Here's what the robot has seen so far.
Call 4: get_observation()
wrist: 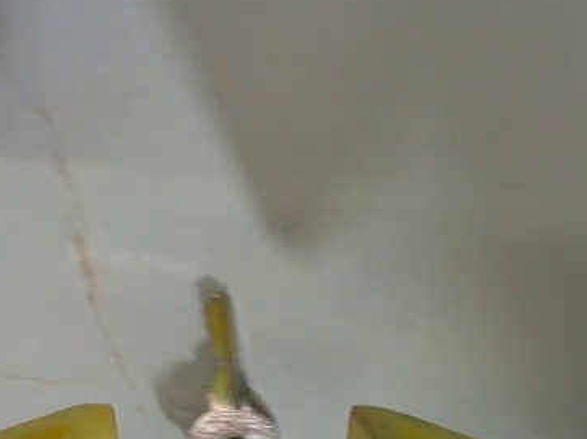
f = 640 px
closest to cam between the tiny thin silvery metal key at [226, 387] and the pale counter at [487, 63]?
The pale counter

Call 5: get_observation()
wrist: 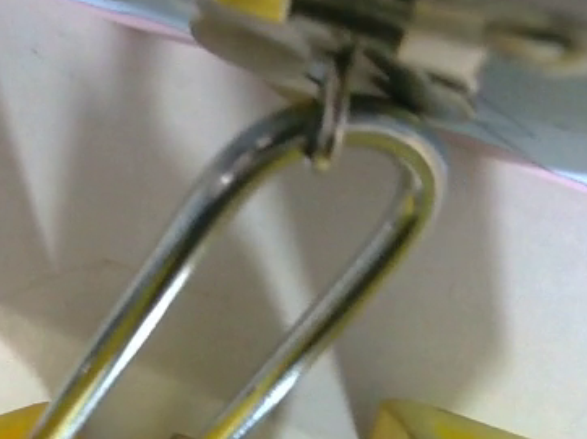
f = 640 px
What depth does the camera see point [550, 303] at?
9.4 cm

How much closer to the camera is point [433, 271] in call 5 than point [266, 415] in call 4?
2.1 cm

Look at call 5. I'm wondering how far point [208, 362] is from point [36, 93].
4.8 cm

